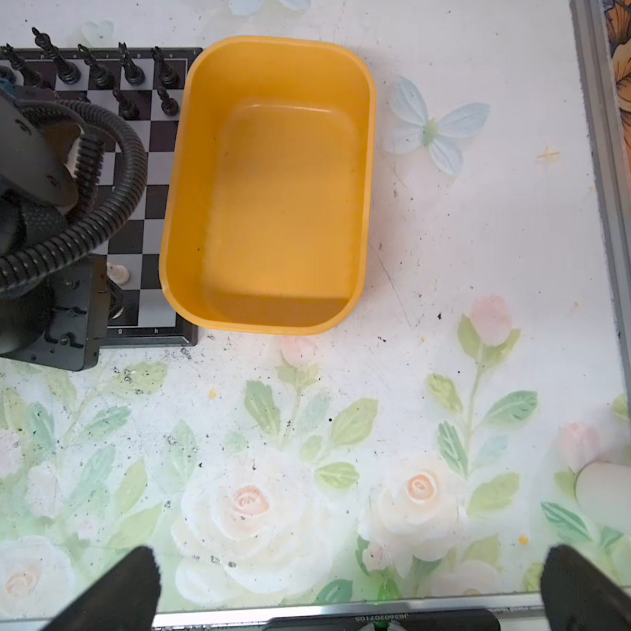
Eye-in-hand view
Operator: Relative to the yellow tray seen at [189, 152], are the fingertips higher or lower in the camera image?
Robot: lower
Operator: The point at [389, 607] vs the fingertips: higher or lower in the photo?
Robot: lower
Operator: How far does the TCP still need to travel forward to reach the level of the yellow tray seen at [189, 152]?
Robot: roughly 31.3 cm
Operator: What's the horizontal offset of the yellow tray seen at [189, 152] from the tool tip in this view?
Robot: 13.5 cm to the left
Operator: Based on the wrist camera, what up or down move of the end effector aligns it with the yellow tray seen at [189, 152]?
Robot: 7.0 cm up
